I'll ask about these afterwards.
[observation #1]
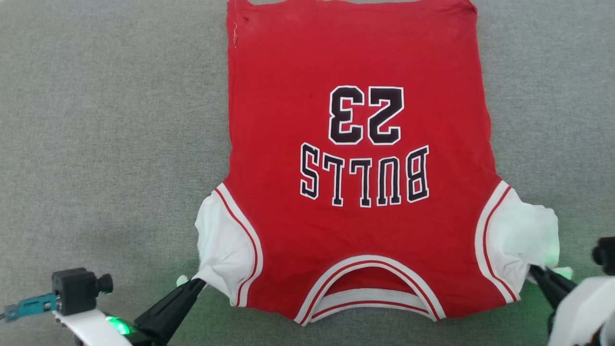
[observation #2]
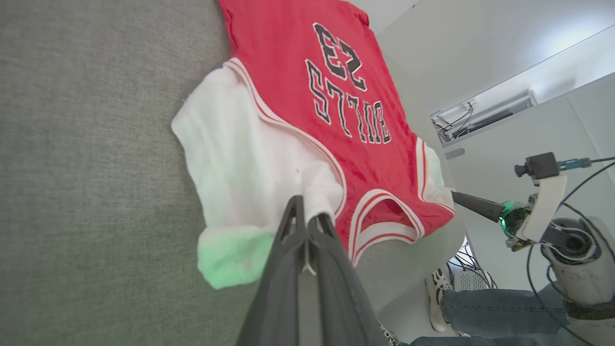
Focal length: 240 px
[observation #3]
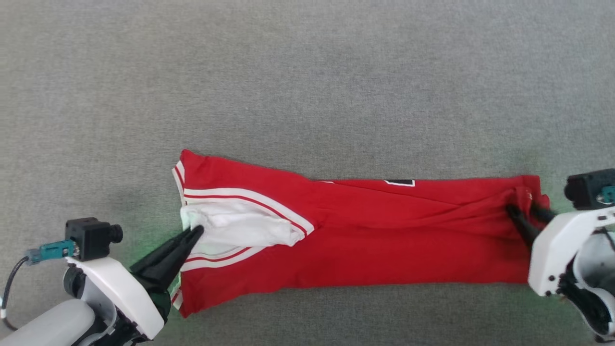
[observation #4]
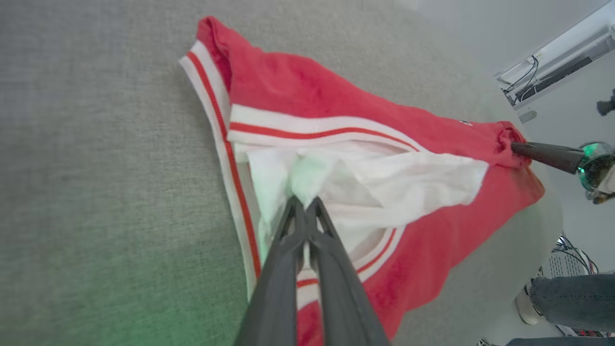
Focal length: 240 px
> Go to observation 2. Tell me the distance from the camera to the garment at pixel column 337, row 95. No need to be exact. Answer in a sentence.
Along the camera's viewing axis, the garment at pixel column 337, row 95 is 285 millimeters out.
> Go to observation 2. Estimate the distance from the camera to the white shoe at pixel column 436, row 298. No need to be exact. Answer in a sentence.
The depth of the white shoe at pixel column 436, row 298 is 963 millimeters.
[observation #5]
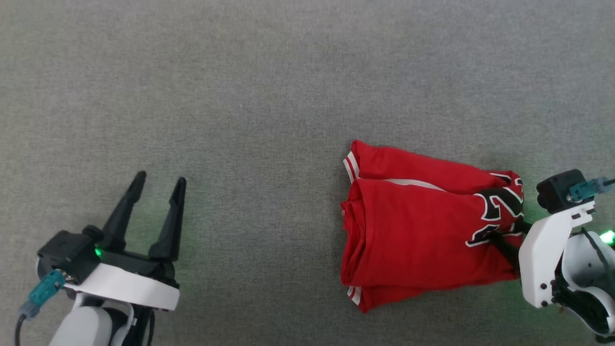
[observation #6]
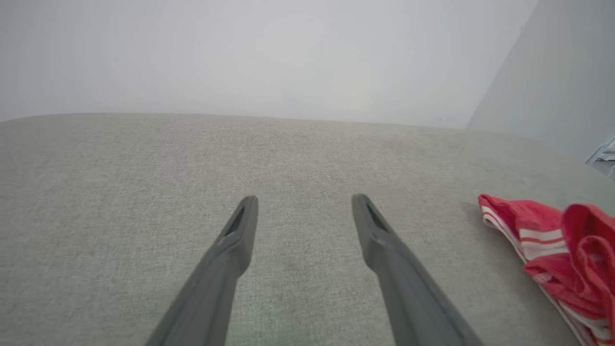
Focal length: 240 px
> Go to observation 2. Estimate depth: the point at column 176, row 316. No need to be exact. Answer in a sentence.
In camera coordinates, the point at column 176, row 316 has a depth of 133 millimeters.
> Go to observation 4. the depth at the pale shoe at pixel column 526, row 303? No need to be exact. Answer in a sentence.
The distance between the camera and the pale shoe at pixel column 526, row 303 comes out to 821 millimeters.
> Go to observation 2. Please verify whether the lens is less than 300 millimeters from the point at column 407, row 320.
nope
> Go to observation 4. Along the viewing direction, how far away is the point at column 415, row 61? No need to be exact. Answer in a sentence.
The point at column 415, row 61 lies at roughly 290 millimeters from the camera.
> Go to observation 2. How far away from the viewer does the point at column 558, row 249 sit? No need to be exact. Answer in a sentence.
The camera is separated from the point at column 558, row 249 by 307 millimeters.
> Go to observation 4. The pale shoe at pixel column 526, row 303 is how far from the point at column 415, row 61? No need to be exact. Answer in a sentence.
The distance from the point at column 415, row 61 to the pale shoe at pixel column 526, row 303 is 1063 millimeters.
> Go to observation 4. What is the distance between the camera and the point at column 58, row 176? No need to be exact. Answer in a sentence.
In camera coordinates, the point at column 58, row 176 has a depth of 100 millimeters.
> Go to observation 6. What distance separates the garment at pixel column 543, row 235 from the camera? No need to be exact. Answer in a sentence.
The garment at pixel column 543, row 235 lies at roughly 195 millimeters from the camera.
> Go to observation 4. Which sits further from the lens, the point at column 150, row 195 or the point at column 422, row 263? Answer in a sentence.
In terms of distance to the camera, between the point at column 422, row 263 and the point at column 150, row 195 the larger belongs to the point at column 422, row 263.
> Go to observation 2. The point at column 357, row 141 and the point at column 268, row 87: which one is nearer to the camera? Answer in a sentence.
The point at column 357, row 141 and the point at column 268, row 87 differ in depth, and the closer of them is the point at column 268, row 87.
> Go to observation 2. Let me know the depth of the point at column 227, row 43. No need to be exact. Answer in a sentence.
By my estimate, the point at column 227, row 43 is 200 millimeters from the camera.
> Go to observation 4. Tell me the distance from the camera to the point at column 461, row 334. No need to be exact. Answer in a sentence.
Along the camera's viewing axis, the point at column 461, row 334 is 189 millimeters out.
